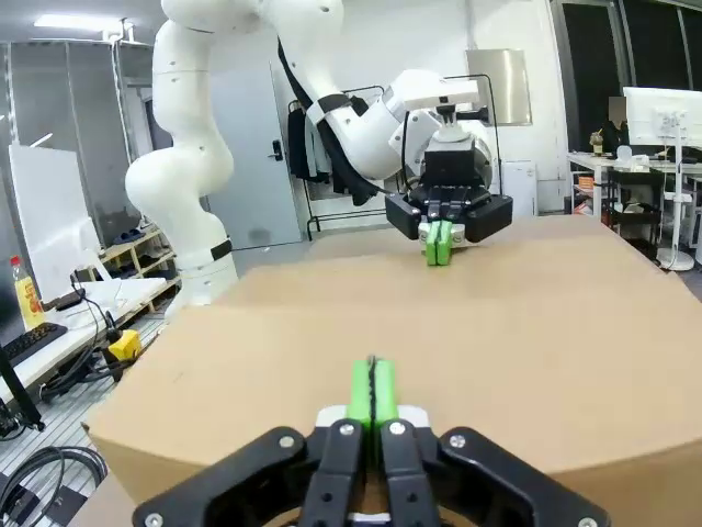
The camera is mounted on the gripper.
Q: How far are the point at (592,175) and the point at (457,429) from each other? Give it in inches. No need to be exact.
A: 130 in
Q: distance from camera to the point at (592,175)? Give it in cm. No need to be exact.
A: 266 cm
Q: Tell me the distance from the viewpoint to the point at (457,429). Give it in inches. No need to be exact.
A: 4 in
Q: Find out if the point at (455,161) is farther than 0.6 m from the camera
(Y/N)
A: N
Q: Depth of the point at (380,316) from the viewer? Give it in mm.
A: 222 mm
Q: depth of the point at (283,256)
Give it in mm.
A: 3754 mm
